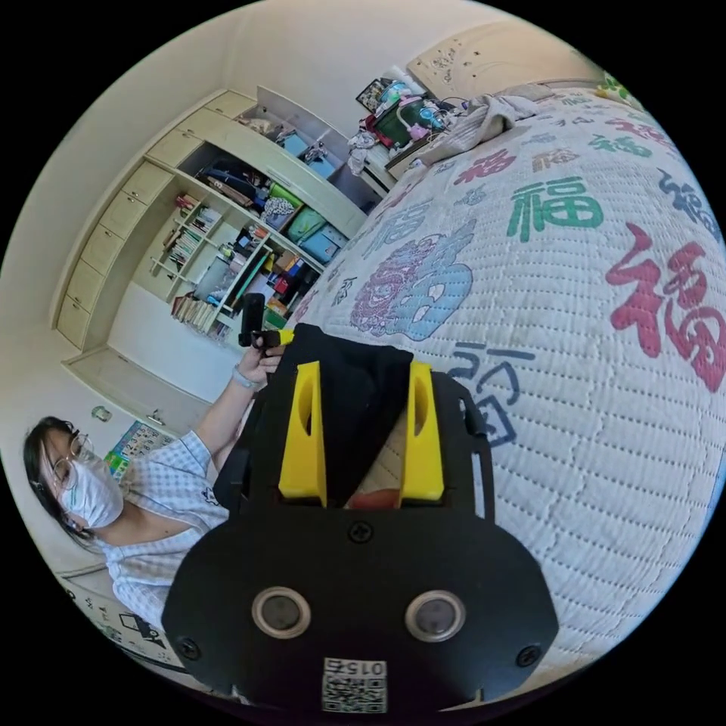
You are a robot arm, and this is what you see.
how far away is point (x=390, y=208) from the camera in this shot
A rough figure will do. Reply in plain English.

I'd say 0.5 m.

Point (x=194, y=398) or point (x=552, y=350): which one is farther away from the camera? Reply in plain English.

The farther one is point (x=194, y=398).

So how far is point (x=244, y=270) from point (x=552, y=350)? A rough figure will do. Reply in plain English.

Somewhere around 2.3 m.

